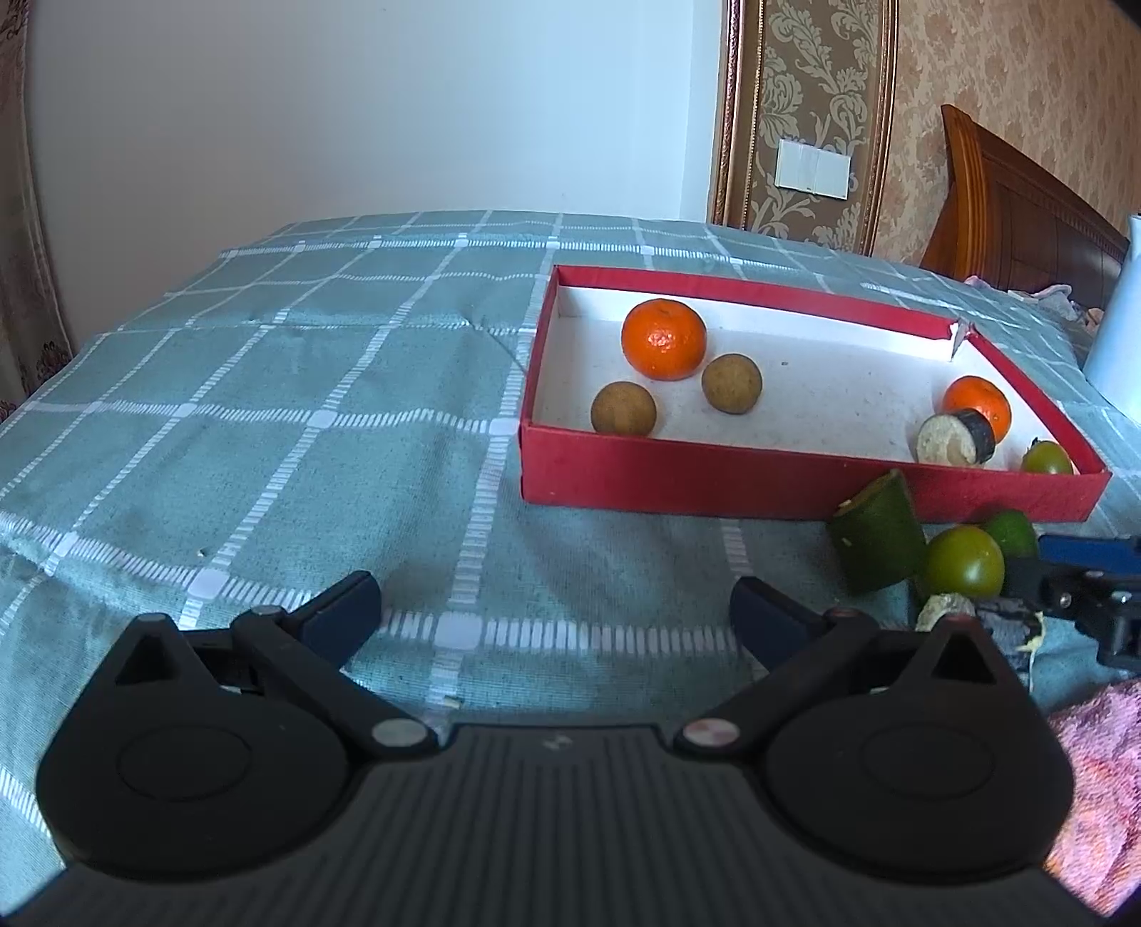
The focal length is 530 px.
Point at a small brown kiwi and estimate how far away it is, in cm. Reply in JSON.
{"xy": [624, 407], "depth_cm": 21.2}
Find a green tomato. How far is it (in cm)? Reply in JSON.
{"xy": [964, 558], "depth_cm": 13.2}
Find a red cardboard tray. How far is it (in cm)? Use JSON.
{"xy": [853, 374], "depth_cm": 29.3}
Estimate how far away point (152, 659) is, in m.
0.071
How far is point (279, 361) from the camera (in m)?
0.283
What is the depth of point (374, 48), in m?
0.618
